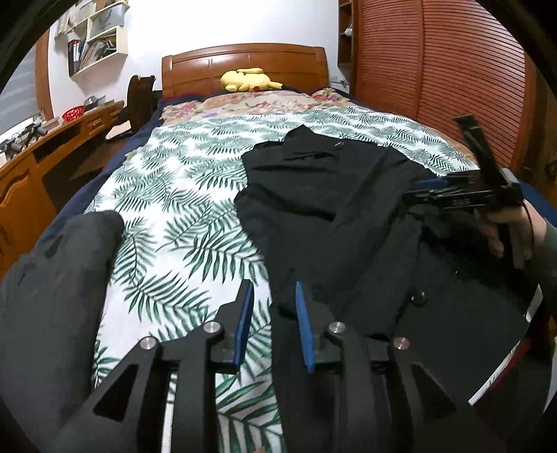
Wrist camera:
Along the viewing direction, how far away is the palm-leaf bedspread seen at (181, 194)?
From the look of it, the palm-leaf bedspread seen at (181, 194) is 0.367 m from the camera.
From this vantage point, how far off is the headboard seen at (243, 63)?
From where the picture was taken, the headboard seen at (243, 63) is about 1.370 m away.
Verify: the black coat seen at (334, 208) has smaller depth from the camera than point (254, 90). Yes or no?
Yes
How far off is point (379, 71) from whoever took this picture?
From the lens, point (379, 71) is about 1.084 m away.
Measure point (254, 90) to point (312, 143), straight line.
The straight-line distance between point (254, 90) and point (312, 143) is 1.226 m.
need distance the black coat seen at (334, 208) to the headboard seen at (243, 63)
The real-world distance between the black coat seen at (334, 208) and the headboard seen at (243, 63) is approximately 1.781 m.
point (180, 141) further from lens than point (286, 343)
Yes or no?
Yes
